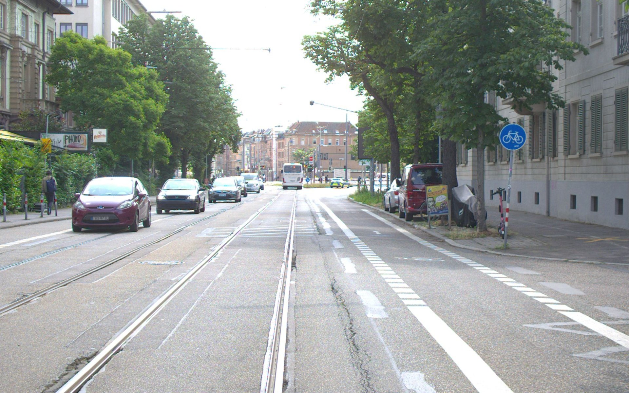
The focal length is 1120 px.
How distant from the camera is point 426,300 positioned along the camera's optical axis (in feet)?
45.1

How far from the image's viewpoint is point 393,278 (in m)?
16.8

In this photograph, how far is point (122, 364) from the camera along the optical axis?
899 cm

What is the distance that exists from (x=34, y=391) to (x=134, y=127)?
211ft

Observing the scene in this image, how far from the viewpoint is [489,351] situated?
32.2 ft

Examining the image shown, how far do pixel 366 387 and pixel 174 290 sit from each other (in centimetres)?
712

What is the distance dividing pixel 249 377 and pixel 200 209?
119 feet

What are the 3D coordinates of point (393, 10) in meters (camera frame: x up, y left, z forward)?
(5.67, -2.55, 35.13)

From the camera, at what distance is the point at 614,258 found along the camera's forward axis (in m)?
22.8

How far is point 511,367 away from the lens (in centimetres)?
900

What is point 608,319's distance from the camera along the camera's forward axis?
12496 millimetres

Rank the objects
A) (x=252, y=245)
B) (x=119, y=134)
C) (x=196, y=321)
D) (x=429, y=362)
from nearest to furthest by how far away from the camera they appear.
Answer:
(x=429, y=362)
(x=196, y=321)
(x=252, y=245)
(x=119, y=134)

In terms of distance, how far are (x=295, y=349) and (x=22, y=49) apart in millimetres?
59303

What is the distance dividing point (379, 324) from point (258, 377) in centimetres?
330

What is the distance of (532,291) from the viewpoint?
15317 millimetres

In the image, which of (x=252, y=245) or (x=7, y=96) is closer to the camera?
(x=252, y=245)

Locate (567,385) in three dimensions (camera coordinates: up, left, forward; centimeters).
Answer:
(-142, -188, 828)

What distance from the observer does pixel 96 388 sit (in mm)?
7961

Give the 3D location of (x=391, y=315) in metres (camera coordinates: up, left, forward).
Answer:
(-1.35, -0.87, 12.37)

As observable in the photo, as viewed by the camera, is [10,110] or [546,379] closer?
[546,379]

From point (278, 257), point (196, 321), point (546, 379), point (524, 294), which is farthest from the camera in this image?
point (278, 257)

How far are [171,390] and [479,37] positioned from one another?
76.0 feet
